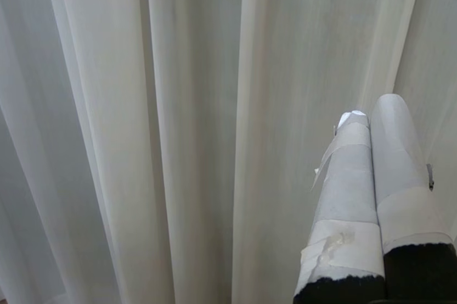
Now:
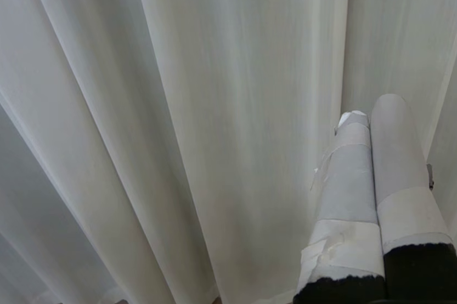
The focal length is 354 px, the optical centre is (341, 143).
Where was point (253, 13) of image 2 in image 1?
[315, 76]
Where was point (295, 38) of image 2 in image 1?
[349, 104]
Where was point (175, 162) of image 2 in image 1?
[213, 195]
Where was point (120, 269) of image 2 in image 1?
[134, 289]
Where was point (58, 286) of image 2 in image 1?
[72, 293]
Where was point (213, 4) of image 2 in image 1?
[283, 63]
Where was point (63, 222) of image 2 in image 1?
[96, 231]
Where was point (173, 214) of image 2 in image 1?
[197, 244]
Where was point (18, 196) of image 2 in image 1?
[66, 199]
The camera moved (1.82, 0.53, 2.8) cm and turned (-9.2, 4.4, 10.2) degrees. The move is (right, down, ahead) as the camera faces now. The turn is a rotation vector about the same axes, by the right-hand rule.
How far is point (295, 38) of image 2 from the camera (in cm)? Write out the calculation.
Same point in image 1: (349, 104)
Lens distortion: small
Corrected for the turn = (349, 104) rotated by (9.2, -4.4, -10.2) degrees = (309, 47)
Shift in x = 309 - 295 = 14 px
Pixels from centre = 309 - 341 = -32 px
Depth = (focal length * move right - pixels from centre * move ahead) / shift = (354 * 1.82 - (-32) * 2.8) / 14 = (644.28 - (-89.6)) / 14 = 733.88 / 14 = 52.4 cm
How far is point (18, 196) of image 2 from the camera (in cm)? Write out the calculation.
Same point in image 1: (66, 199)
Lens distortion: too large to triangulate
Depth by eye ~ 72.9 cm
